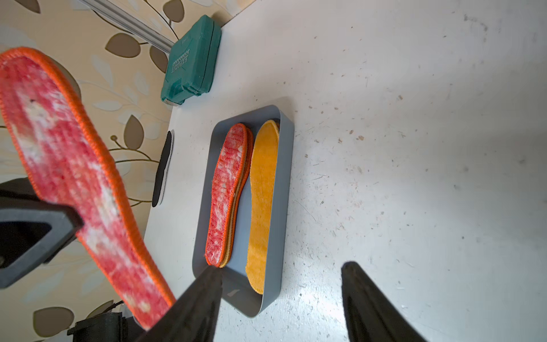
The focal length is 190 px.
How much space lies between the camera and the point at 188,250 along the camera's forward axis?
17.59 inches

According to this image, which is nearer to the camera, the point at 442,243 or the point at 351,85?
the point at 442,243

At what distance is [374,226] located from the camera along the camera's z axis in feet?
0.67

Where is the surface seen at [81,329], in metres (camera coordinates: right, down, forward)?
(-0.403, 0.309, 0.393)

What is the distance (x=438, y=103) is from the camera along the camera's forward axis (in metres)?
0.19

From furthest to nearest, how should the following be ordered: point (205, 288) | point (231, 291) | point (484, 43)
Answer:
1. point (231, 291)
2. point (484, 43)
3. point (205, 288)

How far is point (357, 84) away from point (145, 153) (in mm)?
750

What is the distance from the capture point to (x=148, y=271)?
0.14m

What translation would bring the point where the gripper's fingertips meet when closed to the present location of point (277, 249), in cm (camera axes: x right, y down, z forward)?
(-0.2, 5.3, 16.4)

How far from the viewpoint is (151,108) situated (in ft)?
2.32

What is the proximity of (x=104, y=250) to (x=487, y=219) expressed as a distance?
29.9 cm

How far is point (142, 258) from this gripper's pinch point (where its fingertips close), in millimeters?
107

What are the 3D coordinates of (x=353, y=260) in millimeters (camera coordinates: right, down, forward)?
(85, 97, 215)

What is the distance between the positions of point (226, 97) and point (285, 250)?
34.5 cm

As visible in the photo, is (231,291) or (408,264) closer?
(408,264)

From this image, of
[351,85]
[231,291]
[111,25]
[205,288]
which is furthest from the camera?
[111,25]

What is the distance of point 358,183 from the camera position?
0.22m

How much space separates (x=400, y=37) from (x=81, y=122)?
0.30 m

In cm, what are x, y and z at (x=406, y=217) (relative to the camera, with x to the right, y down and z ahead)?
(12.5, 4.6, 18.7)

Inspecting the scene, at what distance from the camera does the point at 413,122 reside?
19.8 centimetres

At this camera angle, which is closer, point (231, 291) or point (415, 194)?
point (415, 194)

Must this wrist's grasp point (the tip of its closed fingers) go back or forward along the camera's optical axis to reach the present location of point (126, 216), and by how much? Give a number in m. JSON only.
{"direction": "forward", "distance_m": 0.035}

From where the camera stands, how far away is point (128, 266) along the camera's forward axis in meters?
0.14

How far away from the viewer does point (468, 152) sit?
16.6cm

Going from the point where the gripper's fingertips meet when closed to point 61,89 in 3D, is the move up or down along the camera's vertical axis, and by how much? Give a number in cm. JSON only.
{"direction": "up", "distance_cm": 9.4}

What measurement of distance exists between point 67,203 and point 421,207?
0.29m

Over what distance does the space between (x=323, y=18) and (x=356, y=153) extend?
21.5 centimetres
